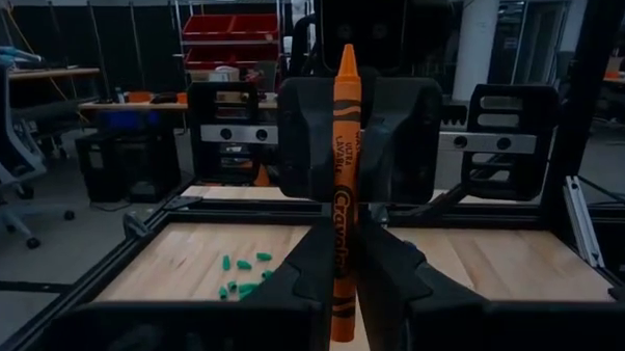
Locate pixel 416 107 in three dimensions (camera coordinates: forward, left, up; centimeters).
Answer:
(15.2, -4.8, 3.1)

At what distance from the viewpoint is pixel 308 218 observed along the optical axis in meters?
0.648

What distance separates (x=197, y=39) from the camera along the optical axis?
352.8 centimetres

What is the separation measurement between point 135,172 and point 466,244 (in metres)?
2.767

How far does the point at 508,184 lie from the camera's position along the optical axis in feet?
0.592

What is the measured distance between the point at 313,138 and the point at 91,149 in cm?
311.9

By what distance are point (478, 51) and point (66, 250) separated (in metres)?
4.709

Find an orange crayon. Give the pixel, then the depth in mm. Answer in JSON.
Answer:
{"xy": [345, 163], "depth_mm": 102}

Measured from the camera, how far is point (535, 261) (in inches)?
20.61

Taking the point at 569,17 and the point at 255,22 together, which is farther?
the point at 569,17

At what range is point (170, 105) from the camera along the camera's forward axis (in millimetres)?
2641

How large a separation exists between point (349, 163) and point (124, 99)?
317.6cm

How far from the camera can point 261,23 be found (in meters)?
3.460

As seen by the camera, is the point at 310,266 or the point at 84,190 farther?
the point at 84,190

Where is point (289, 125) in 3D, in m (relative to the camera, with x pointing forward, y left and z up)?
(0.163, 0.011, 0.024)

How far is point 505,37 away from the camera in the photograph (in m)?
4.343

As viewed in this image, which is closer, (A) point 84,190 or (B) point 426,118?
(B) point 426,118

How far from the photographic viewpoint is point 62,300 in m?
0.436
